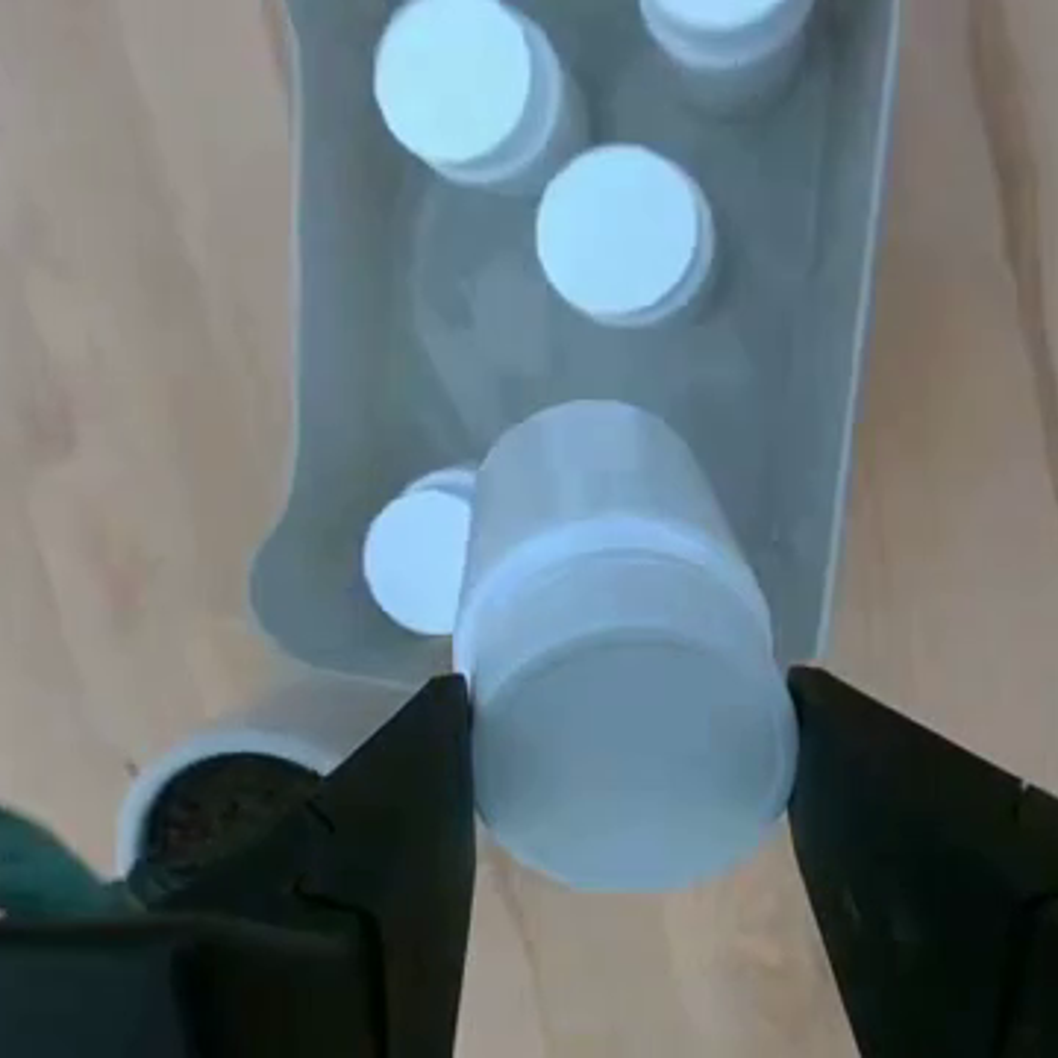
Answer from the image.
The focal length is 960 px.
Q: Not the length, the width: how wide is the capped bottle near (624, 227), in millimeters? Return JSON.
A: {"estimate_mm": 39}
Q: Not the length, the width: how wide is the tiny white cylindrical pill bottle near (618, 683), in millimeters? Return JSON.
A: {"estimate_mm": 36}
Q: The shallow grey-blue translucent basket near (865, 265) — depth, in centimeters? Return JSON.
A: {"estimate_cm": 20.5}
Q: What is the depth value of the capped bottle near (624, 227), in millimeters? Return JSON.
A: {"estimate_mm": 210}
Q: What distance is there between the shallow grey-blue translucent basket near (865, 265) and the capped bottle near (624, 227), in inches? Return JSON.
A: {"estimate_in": 2.1}
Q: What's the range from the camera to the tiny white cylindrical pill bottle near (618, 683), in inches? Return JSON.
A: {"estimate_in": 3.9}
